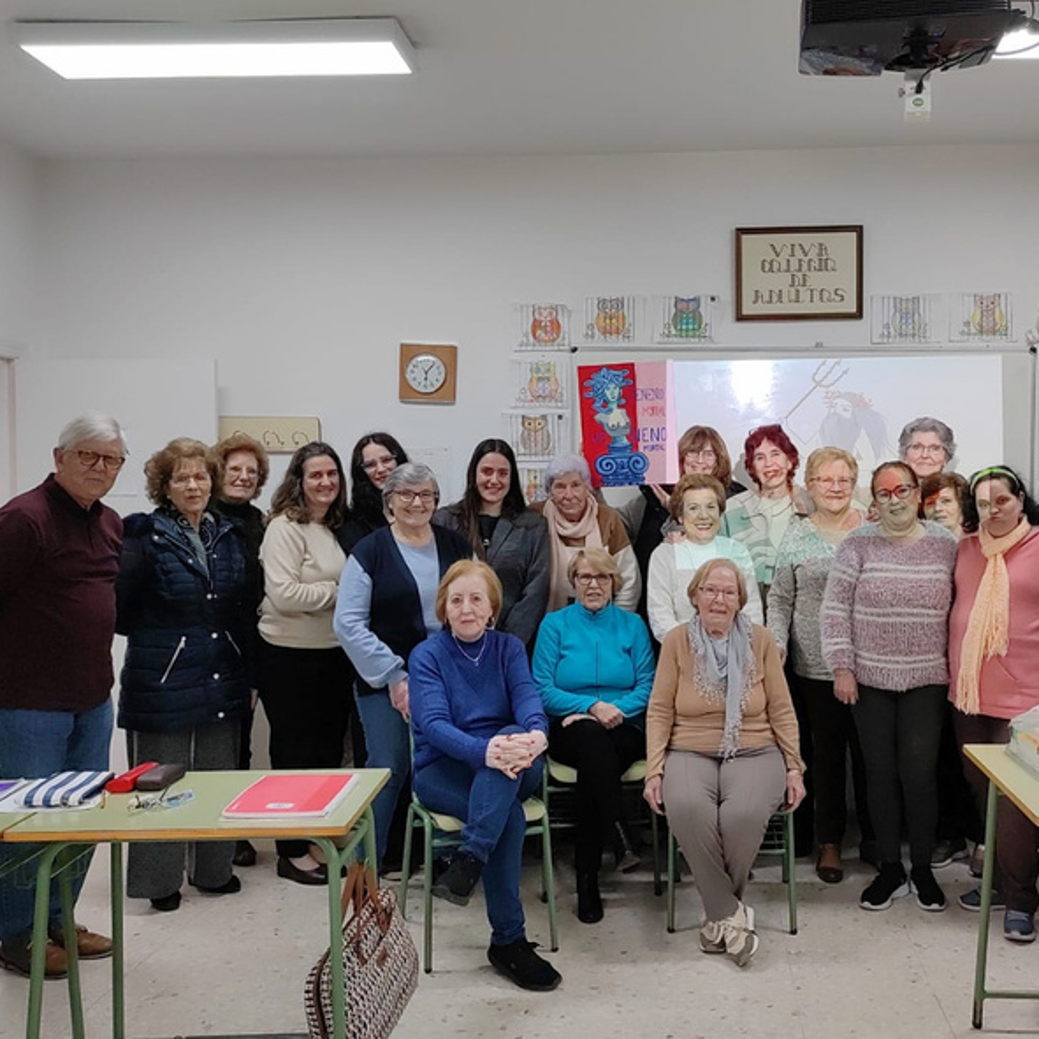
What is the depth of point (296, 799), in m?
2.305
